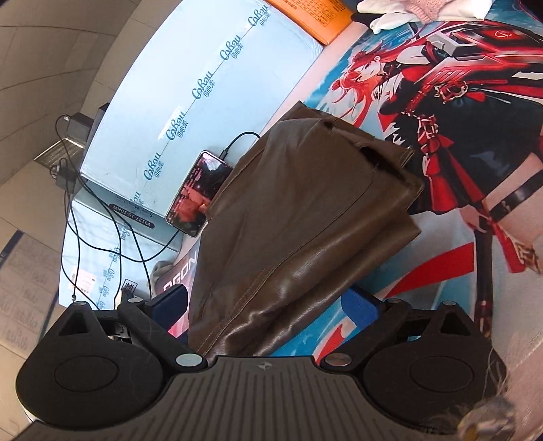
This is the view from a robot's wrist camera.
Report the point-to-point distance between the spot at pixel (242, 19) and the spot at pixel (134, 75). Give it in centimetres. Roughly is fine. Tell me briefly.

Close to 21 cm.

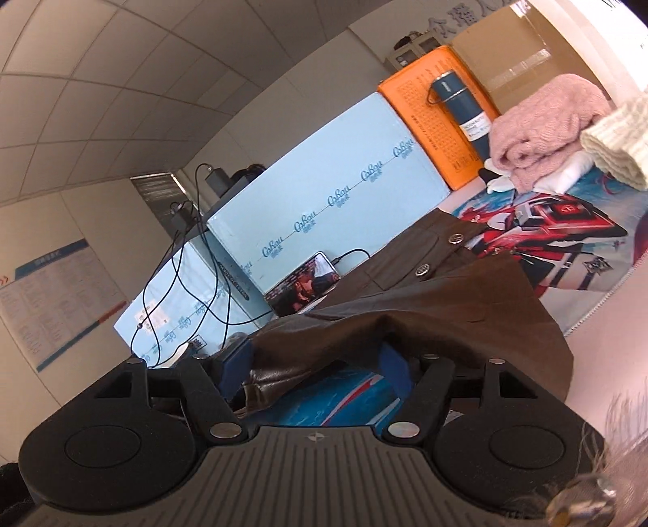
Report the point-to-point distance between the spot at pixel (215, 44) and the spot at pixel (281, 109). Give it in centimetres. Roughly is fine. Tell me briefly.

Close to 177 cm.

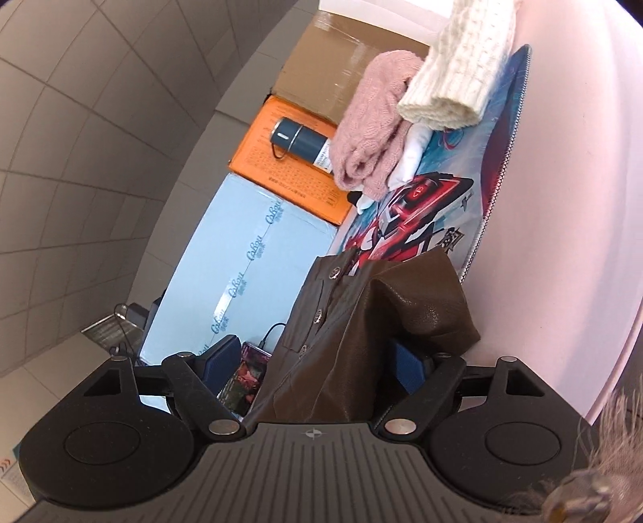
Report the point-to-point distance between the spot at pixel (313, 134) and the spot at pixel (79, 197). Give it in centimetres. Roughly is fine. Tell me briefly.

Close to 265 cm.

